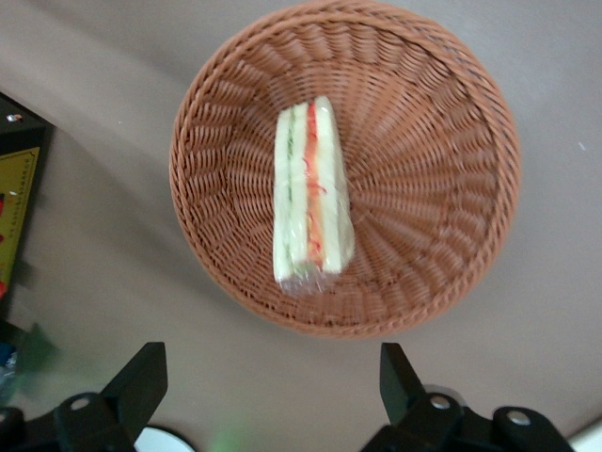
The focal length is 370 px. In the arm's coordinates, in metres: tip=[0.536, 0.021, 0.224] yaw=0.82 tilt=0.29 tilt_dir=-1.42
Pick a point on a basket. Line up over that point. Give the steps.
Basket: at (451, 189)
Where the gripper would land: (312, 249)
Error right in the picture ≈ 0.110 m
Error up in the picture ≈ 0.017 m
Picture right, in the arm's axes = (cos(yaw), sin(yaw)) = (cos(0.82), sin(0.82)) = (0.682, 0.731)
Picture up, in the arm's axes = (-sin(yaw), cos(yaw)) = (-0.731, 0.682)
Move = error right · picture right + error up · picture up = 0.110 · (0.682, 0.731) + 0.017 · (-0.731, 0.682) = (0.063, 0.092) m
Target = tip + move = (0.536, 0.021) + (0.063, 0.092) = (0.599, 0.113) m
Length of the move = √(0.063² + 0.092²) = 0.112 m
Lined up already (within 0.02 m)? 0.112 ≥ 0.02, so no
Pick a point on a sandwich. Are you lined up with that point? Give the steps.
Sandwich: at (310, 193)
Where the gripper would land: (312, 249)
Error right in the picture ≈ -0.006 m
Error up in the picture ≈ 0.031 m
Picture right, in the arm's axes = (cos(yaw), sin(yaw)) = (cos(0.82), sin(0.82)) = (0.682, 0.731)
Picture up, in the arm's axes = (-sin(yaw), cos(yaw)) = (-0.731, 0.682)
Move = error right · picture right + error up · picture up = -0.006 · (0.682, 0.731) + 0.031 · (-0.731, 0.682) = (-0.027, 0.017) m
Target = tip + move = (0.536, 0.021) + (-0.027, 0.017) = (0.509, 0.038) m
Length of the move = √((-0.027)² + 0.017²) = 0.032 m
Lined up (within 0.02 m)? 0.032 ≥ 0.02, so no
